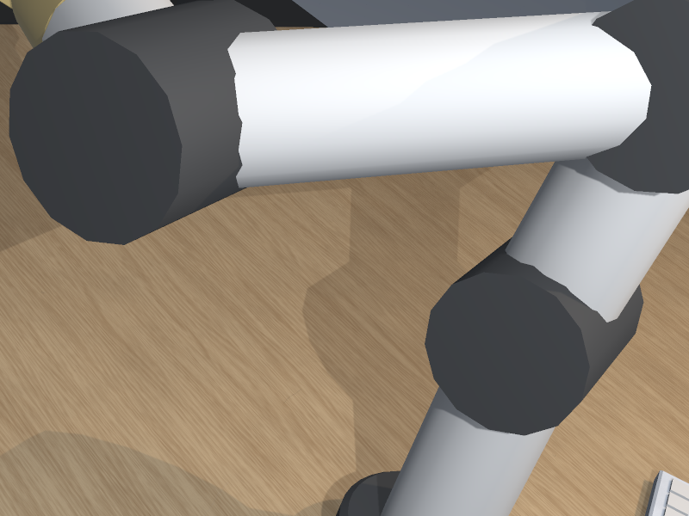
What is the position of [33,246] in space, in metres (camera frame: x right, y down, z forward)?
(-0.232, -0.009, 0.913)

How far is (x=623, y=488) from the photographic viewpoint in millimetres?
896

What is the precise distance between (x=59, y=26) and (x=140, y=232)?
118 millimetres

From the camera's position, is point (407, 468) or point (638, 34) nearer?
point (638, 34)

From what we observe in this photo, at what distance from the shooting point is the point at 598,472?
90.2 centimetres

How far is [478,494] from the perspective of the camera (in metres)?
0.672

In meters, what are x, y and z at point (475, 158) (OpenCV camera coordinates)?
(0.058, -0.044, 0.541)

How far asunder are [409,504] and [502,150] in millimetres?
246

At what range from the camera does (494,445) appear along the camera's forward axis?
0.655 metres

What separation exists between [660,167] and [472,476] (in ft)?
0.693

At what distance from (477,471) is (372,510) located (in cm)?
9.3

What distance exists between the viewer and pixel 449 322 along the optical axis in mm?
625

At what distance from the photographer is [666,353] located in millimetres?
1092

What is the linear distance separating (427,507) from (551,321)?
0.151 metres

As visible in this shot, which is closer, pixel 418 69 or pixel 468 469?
pixel 418 69

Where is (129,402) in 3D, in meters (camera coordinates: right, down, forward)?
(-0.140, 0.094, 0.797)

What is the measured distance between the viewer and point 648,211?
57.9 cm

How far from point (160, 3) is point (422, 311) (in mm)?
516

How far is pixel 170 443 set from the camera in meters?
0.777

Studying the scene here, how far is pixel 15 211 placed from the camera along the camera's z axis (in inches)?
37.17

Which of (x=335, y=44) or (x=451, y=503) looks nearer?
(x=335, y=44)
